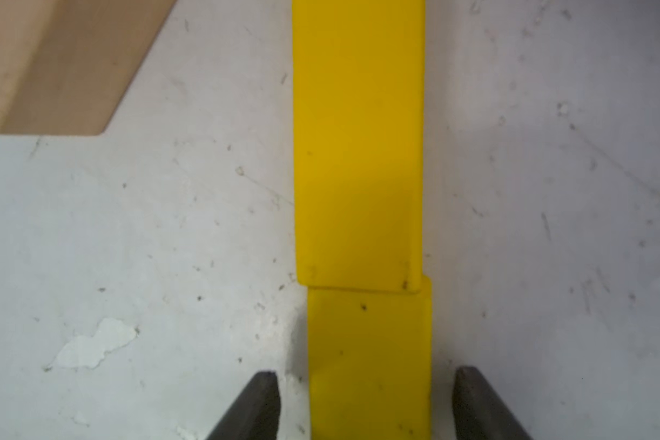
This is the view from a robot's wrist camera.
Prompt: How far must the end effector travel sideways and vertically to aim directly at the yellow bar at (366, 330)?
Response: The alignment correction needed for the yellow bar at (366, 330) in the tool frame is 0.000 meters to the right and 0.018 meters up.

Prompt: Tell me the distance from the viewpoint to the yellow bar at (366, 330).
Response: The distance from the camera to the yellow bar at (366, 330) is 0.090 meters.

